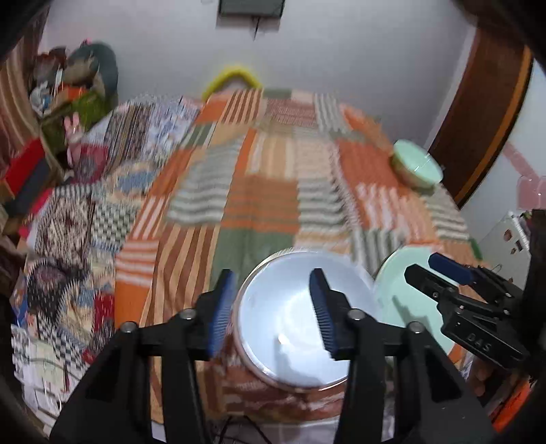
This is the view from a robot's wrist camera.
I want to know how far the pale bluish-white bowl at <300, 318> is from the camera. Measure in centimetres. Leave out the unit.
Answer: 21.1
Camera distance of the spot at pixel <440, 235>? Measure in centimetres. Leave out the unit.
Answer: 31.6
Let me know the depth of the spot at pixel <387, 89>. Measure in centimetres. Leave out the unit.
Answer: 134.2
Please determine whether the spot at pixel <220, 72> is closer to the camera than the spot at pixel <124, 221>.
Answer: No
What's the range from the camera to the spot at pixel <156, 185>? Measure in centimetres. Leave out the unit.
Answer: 41.8
